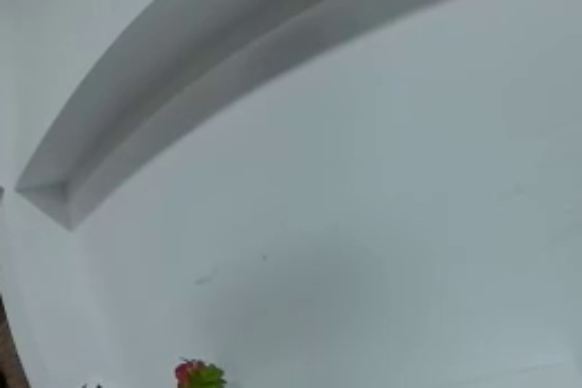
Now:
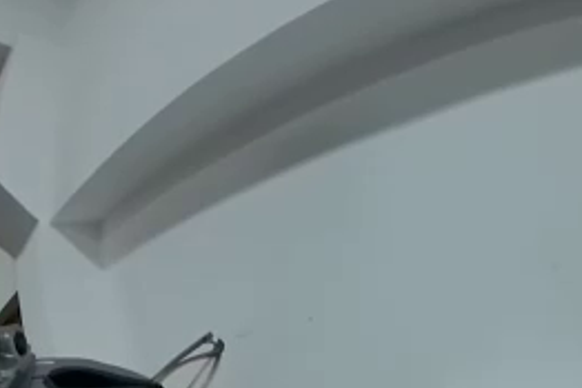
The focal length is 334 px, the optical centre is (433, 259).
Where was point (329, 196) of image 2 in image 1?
[282, 127]
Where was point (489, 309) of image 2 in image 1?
[451, 241]
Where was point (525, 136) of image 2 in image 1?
[489, 49]
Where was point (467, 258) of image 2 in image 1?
[426, 185]
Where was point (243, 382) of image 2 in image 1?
[208, 330]
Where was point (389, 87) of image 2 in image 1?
[343, 7]
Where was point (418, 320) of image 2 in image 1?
[376, 255]
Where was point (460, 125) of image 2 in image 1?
[418, 41]
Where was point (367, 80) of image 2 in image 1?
[320, 2]
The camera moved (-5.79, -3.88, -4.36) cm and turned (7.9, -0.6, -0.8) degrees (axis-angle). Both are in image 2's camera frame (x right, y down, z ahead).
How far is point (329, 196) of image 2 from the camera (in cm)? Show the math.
Match in image 1: (282, 127)
Lens distortion: too large to triangulate
Depth by eye ≈ 58.7 cm
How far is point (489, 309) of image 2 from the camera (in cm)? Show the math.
Match in image 1: (451, 241)
Lens distortion: small
Corrected for the turn = (451, 241) rotated by (-7.9, 0.6, 0.8) degrees = (454, 287)
Shift in x = 454 − 489 = -35 px
Pixels from centre = 454 − 433 = 21 px
Depth = (focal length × move right − pixels from centre × move ahead) / shift = (334 × (-5.79) − 21 × (-4.36)) / (-35) = (-1933.86 − (-91.56)) / (-35) = -1842.3 / (-35) = 52.6 cm
